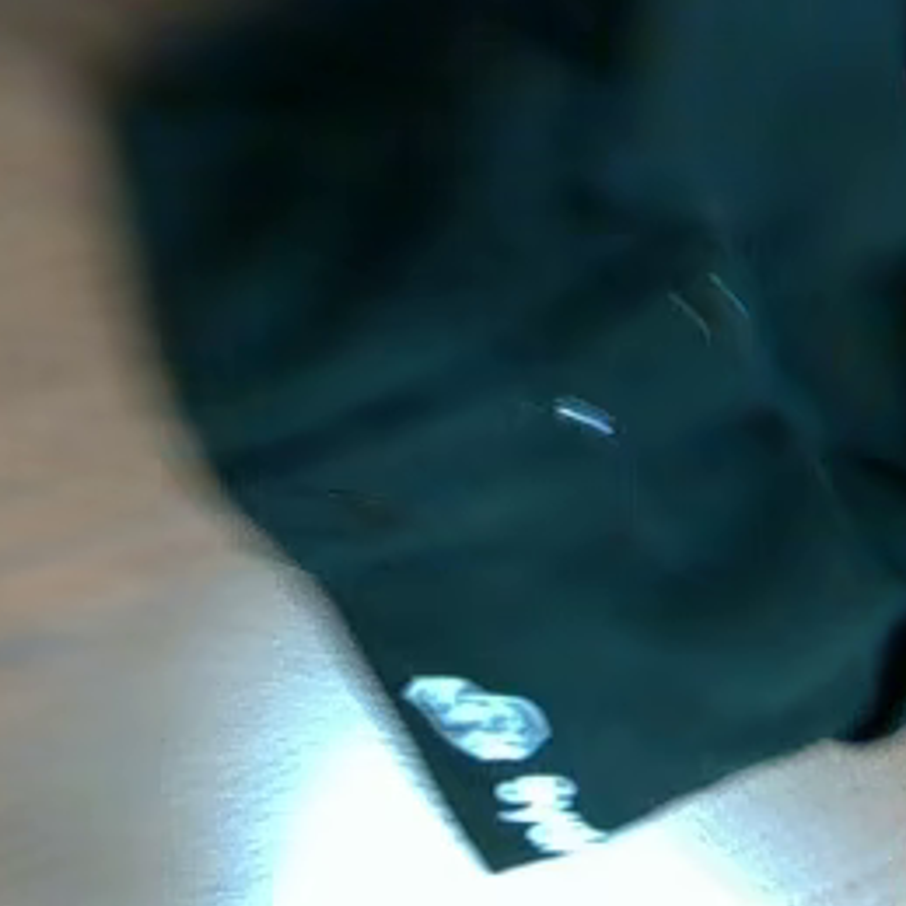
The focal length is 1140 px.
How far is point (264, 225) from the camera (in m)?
0.264
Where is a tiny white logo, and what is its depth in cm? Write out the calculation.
Location: (480, 718)
Opposite edges: (404, 699), (545, 743)
Apparent span = √((545 − 404)² + (743 − 699)²) = 148 px
Real span ≈ 3.5 cm
Distance from the camera = focal length × real span ÷ apparent span = 1140 × 3.5 ÷ 148 = 27.0 cm
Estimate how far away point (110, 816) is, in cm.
26.8
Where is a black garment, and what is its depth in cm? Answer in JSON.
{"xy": [645, 194], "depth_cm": 27.1}
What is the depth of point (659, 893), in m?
0.288
